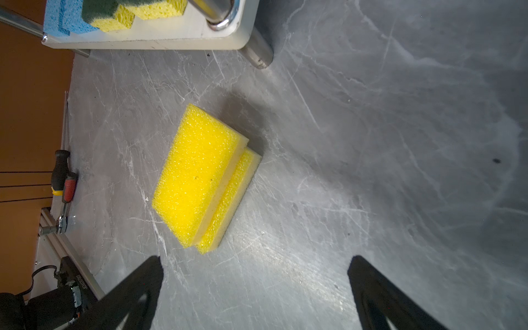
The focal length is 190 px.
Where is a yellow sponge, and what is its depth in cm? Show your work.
Pixel: (208, 147)
Opposite edges: (169, 227), (219, 120)
Span in the image = √((219 − 169)² + (227 − 120)²) = 118 px
Physical span ≈ 11.4 cm
Distance = focal length × physical span ÷ span in the image = 190 × 11.4 ÷ 118 = 18.4 cm
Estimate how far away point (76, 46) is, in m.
0.302
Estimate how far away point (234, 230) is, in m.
0.202
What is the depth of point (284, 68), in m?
0.182
